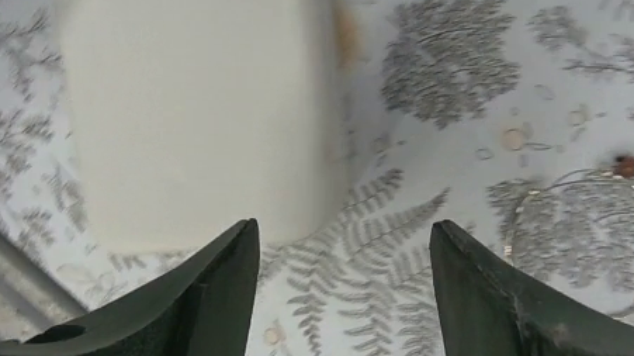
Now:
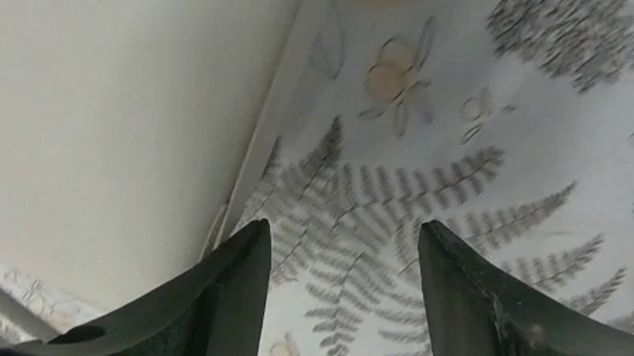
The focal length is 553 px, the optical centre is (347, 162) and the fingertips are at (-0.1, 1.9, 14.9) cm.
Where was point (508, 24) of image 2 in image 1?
[392, 93]
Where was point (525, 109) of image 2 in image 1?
[410, 142]
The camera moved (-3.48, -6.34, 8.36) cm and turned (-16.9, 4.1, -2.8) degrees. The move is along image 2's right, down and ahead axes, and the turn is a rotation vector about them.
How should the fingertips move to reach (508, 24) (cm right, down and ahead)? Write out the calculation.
Same point in image 1: (392, 93)
Lens distortion: small
With the camera's turn undone = (392, 93) rotated by (16.9, -4.1, 2.8) degrees = (362, -82)
Shift in x = 362 - 508 = -146 px
Pixels from centre = 362 - 347 = 15 px
Depth = (focal length * move right - pixels from centre * move ahead) / shift = (553 * (-3.48) - 15 * 8.36) / (-146) = (-1924.44 - 125.4) / (-146) = -2049.84 / (-146) = 14.0 cm
Right of the camera = (x - centre x) * depth / focal length = (508 - 347) * 14.0 / 553 = 4.1 cm
Down from the camera = (y - centre y) * depth / focal length = (24 - 162) * 14.0 / 553 = -3.5 cm
Offset = (right, down, depth) - fingertips = (4.1, -3.5, 14.0) - (-0.1, 1.9, 14.9) = (4.2, -5.4, -0.9) cm
Between the fingers? no
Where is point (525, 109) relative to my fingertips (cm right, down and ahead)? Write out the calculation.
Same point in image 1: (410, 142)
Lens distortion: small
With the camera's turn undone = (410, 142) rotated by (16.9, -4.1, 2.8) degrees = (377, -25)
Shift in x = 377 - 525 = -148 px
Pixels from centre = 377 - 347 = 30 px
Depth = (focal length * move right - pixels from centre * move ahead) / shift = (553 * (-3.48) - 30 * 8.36) / (-148) = (-1924.44 - 250.8) / (-148) = -2175.24 / (-148) = 14.7 cm
Right of the camera = (x - centre x) * depth / focal length = (525 - 347) * 14.7 / 553 = 4.7 cm
Down from the camera = (y - centre y) * depth / focal length = (109 - 162) * 14.7 / 553 = -1.4 cm
Offset = (right, down, depth) - fingertips = (4.7, -1.4, 14.7) - (-0.1, 1.9, 14.9) = (4.8, -3.3, -0.2) cm
Between the fingers? no
